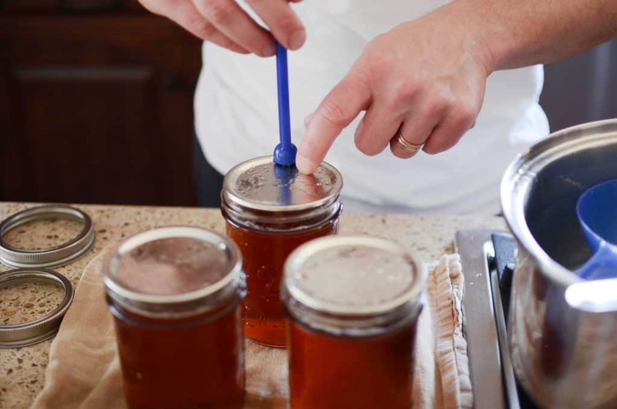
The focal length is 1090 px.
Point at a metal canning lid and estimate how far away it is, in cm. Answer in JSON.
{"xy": [352, 275], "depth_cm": 54.4}
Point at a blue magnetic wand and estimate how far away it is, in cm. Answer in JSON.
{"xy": [284, 112], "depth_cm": 63.9}
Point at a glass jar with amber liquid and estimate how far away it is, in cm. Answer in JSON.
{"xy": [275, 230], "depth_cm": 61.1}
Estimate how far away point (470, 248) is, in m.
0.72
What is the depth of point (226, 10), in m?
0.62
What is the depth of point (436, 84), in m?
0.67
